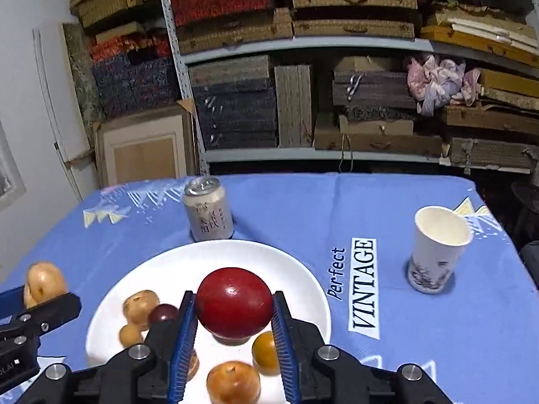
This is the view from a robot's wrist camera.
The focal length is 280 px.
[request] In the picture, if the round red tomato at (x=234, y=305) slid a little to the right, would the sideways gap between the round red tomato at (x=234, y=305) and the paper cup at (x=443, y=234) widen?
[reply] No.
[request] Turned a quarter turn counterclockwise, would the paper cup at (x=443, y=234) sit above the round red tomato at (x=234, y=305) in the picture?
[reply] Yes.
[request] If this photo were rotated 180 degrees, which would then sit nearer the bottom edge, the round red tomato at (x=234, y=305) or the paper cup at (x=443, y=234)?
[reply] The paper cup.
